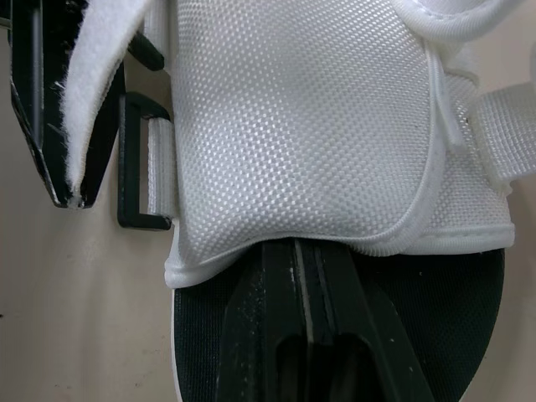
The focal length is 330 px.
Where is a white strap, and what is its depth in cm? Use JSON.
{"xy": [162, 161], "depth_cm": 8.6}
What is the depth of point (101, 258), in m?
0.104
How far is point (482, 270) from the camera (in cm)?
9.4
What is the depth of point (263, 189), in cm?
6.9
